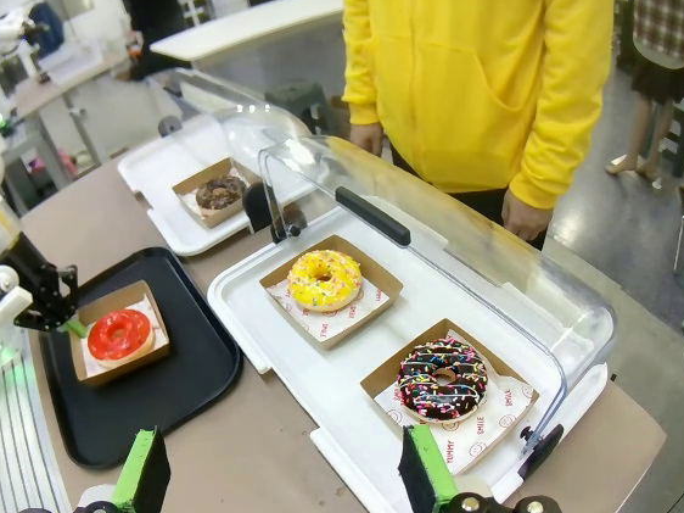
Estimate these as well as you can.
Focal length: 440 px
- After a 90-degree clockwise rotation of the image, is the chocolate donut at 439,403 positioned above or below the red donut at 121,336?
- Below
- If the chocolate donut at 439,403 were pushed sideways until it fit snugly against the red donut at 121,336, which way would it travel in the photo, left or right?
- Left
- If a sensor reports each object's distance from the lens in meters, which reading would be lower, the chocolate donut at 439,403 or the red donut at 121,336?
- The chocolate donut
